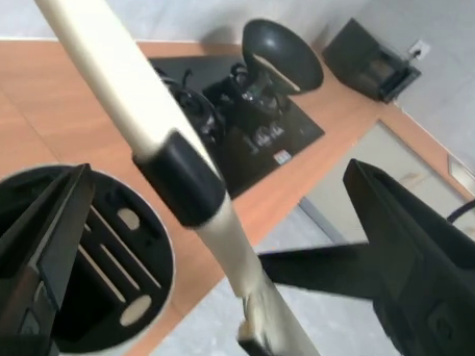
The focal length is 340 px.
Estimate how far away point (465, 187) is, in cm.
144.2
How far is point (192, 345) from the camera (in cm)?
133.6
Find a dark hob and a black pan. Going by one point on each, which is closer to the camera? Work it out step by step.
Dark hob: at (253, 141), depth ≈ 80.2 cm
Black pan: at (276, 50), depth ≈ 104.8 cm
Depths: 80.2 < 104.8
Closer to the camera: dark hob
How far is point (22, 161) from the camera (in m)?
0.492
